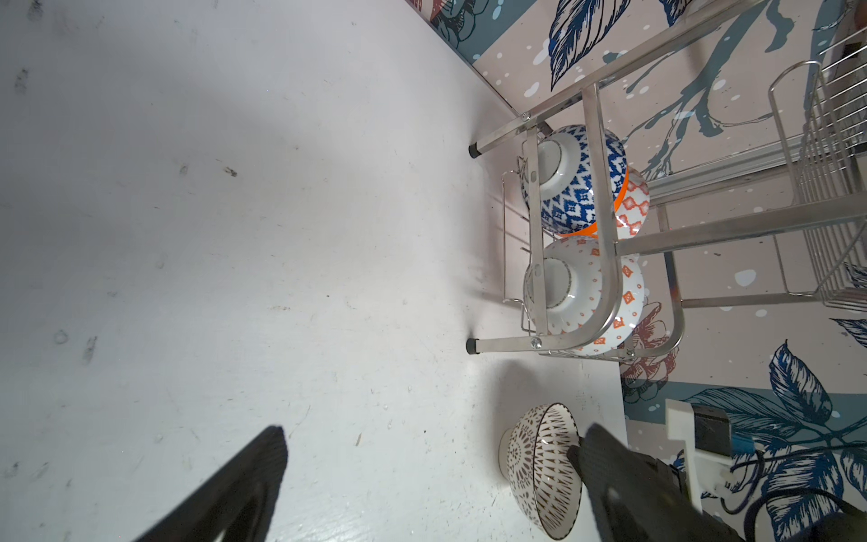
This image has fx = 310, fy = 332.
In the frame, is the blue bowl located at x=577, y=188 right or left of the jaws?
right
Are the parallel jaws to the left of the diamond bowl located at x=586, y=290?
yes
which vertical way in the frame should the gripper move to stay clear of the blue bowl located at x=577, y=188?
down
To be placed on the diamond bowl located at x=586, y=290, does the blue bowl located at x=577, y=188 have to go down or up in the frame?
down
